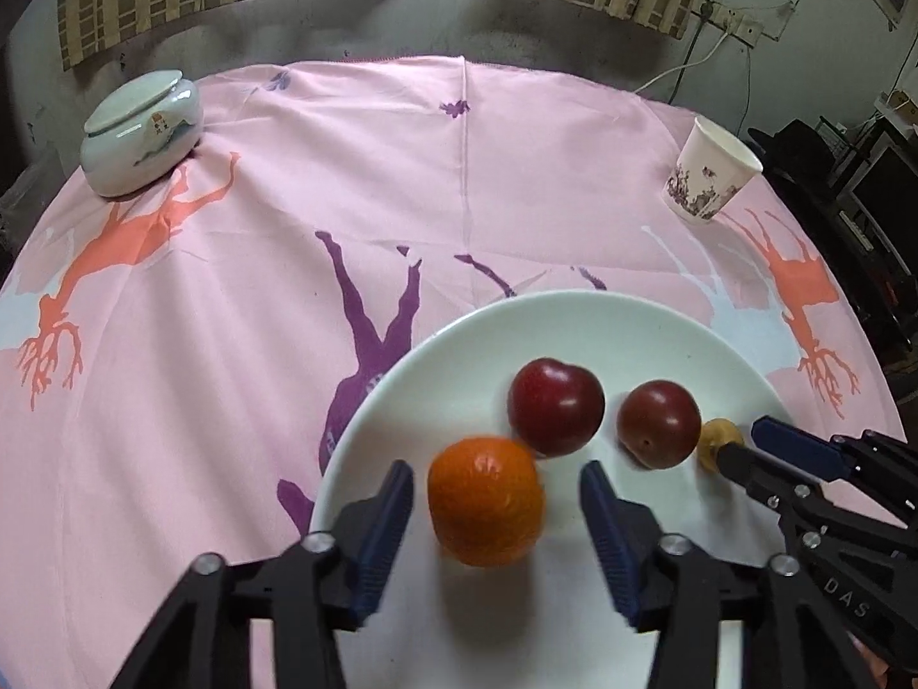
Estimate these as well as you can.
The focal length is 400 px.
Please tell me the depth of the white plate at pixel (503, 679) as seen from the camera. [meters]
0.121
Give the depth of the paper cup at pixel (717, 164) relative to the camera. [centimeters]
25.0
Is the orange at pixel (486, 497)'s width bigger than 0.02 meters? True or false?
true
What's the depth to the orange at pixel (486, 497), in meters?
0.116
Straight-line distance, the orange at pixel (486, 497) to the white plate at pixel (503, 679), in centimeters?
8.5
